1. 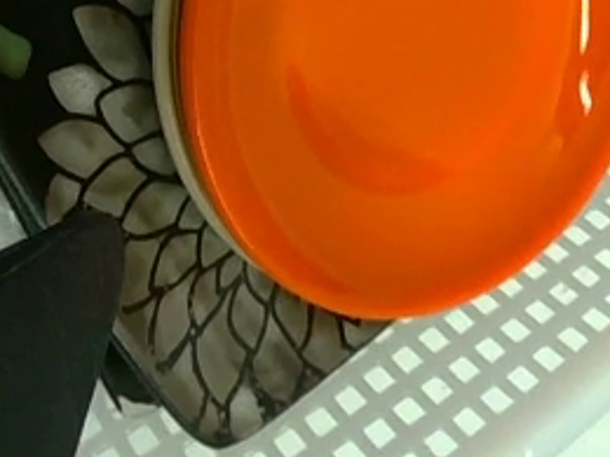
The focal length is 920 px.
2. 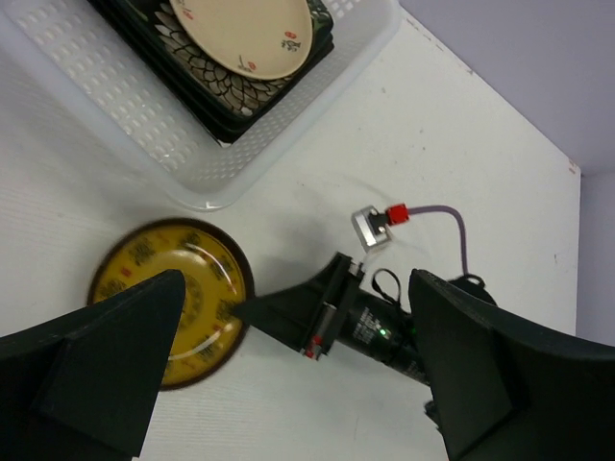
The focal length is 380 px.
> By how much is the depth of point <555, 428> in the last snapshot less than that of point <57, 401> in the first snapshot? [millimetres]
69mm
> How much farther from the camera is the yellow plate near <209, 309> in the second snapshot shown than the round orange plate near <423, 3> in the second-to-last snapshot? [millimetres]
123mm
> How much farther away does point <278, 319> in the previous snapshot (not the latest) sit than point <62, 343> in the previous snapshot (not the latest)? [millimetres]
104mm
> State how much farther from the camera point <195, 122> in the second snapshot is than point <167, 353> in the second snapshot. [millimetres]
240mm
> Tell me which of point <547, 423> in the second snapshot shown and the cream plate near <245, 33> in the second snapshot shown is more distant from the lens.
the cream plate near <245, 33> in the second snapshot shown
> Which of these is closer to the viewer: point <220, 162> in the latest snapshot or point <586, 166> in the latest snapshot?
point <220, 162> in the latest snapshot
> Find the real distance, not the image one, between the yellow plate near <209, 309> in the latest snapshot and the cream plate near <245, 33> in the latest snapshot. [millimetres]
263mm
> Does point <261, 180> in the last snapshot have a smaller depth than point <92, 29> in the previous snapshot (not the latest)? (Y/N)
N
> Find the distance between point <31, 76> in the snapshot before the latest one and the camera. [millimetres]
187mm
